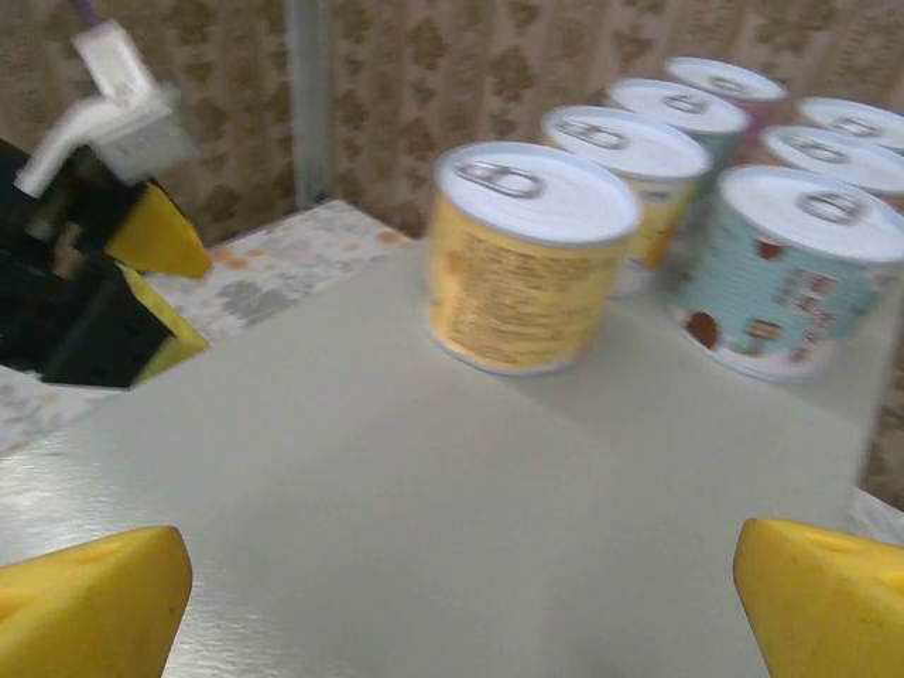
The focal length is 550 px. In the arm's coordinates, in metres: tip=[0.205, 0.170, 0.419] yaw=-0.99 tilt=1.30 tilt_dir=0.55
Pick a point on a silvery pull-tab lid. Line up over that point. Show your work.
Silvery pull-tab lid: at (513, 182)
Where the gripper would land: (431, 675)
Offset right in the image ~ 0.022 m
Offset up in the image ~ 0.145 m
Image right, in the arm's axes = (cos(yaw), sin(yaw)) = (cos(-0.99), sin(-0.99)) = (0.549, -0.836)
Image up, in the arm's axes = (-sin(yaw), cos(yaw)) = (0.836, 0.549)
Move = offset right * image right + offset up * image up = 0.022 * (0.549, -0.836) + 0.145 * (0.836, 0.549) = (0.133, 0.061) m
Goal = tip + move = (0.205, 0.170) + (0.133, 0.061) = (0.338, 0.231) m
Length of the move = sqrt(0.133**2 + 0.061**2) = 0.146 m
Lined up already (within 0.02 m)? 0.146 >= 0.02, so no
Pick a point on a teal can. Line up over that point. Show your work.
Teal can: at (798, 254)
Where the gripper would land: (431, 675)
Offset right in the image ~ 0.124 m
Offset up in the image ~ 0.120 m
Image right, in the arm's axes = (cos(yaw), sin(yaw)) = (cos(-0.99), sin(-0.99)) = (0.549, -0.836)
Image up, in the arm's axes = (-sin(yaw), cos(yaw)) = (0.836, 0.549)
Move = offset right * image right + offset up * image up = 0.124 * (0.549, -0.836) + 0.120 * (0.836, 0.549) = (0.168, -0.038) m
Goal = tip + move = (0.205, 0.170) + (0.168, -0.038) = (0.373, 0.132) m
Length of the move = sqrt(0.168**2 + (-0.038)**2) = 0.172 m
Lined up already (within 0.02 m)? 0.172 >= 0.02, so no
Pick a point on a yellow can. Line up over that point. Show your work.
Yellow can: at (531, 225)
Where the gripper would land: (431, 675)
Offset right in the image ~ 0.026 m
Offset up in the image ~ 0.116 m
Image right, in the arm's axes = (cos(yaw), sin(yaw)) = (cos(-0.99), sin(-0.99)) = (0.549, -0.836)
Image up, in the arm's axes = (-sin(yaw), cos(yaw)) = (0.836, 0.549)
Move = offset right * image right + offset up * image up = 0.026 * (0.549, -0.836) + 0.116 * (0.836, 0.549) = (0.111, 0.042) m
Goal = tip + move = (0.205, 0.170) + (0.111, 0.042) = (0.316, 0.212) m
Length of the move = sqrt(0.111**2 + 0.042**2) = 0.119 m
Lined up already (within 0.02 m)? 0.119 >= 0.02, so no
